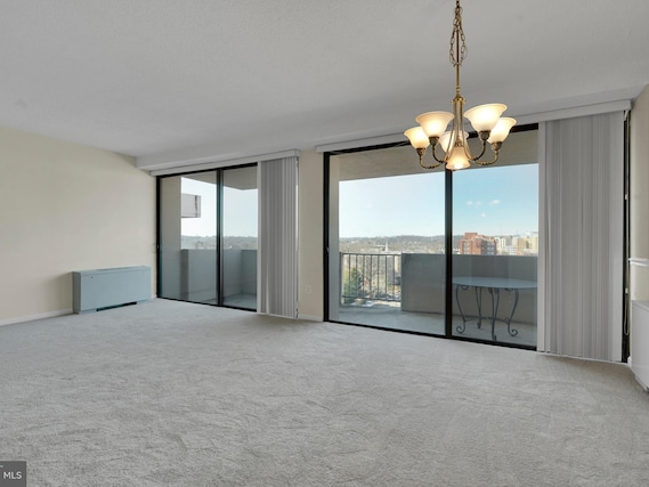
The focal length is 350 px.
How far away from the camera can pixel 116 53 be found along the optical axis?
2.60 metres

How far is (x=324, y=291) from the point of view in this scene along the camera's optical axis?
4.79 meters

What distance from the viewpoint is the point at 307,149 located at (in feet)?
16.0

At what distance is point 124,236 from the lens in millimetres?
5793

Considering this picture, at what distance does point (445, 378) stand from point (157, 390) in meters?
2.26

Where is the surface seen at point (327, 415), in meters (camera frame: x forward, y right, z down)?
(2.24, 0.02, 1.12)

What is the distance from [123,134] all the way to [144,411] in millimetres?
3888

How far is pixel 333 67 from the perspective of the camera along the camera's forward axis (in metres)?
2.89

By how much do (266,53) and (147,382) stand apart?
2745 millimetres

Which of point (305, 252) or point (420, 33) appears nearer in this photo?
point (420, 33)

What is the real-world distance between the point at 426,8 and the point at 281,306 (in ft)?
12.9

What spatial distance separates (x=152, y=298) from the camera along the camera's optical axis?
616cm

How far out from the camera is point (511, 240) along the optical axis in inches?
146

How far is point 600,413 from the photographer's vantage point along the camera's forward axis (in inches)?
91.2

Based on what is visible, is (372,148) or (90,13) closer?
(90,13)

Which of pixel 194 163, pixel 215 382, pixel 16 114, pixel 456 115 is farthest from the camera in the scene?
pixel 194 163

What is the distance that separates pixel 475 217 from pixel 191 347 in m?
3.36

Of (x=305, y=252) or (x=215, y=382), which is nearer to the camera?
(x=215, y=382)

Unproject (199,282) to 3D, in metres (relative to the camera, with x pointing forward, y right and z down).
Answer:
(5.97, -2.21, 0.68)

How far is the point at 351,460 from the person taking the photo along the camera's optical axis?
1.80 metres

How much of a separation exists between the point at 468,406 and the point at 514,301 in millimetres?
1802

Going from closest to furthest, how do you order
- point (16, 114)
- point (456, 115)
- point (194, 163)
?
1. point (456, 115)
2. point (16, 114)
3. point (194, 163)

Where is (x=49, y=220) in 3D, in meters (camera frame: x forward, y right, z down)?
(4.76, -3.91, -0.32)
